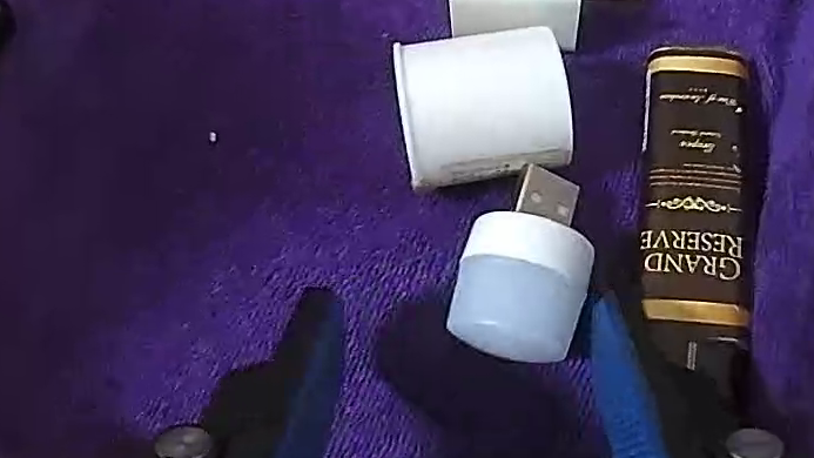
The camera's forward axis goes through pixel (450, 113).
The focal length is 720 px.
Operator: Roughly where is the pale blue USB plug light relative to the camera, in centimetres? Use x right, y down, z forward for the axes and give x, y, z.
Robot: [0.9, 2.6, 11.9]
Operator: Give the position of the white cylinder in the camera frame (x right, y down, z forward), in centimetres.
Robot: [0.2, -0.3, 13.2]
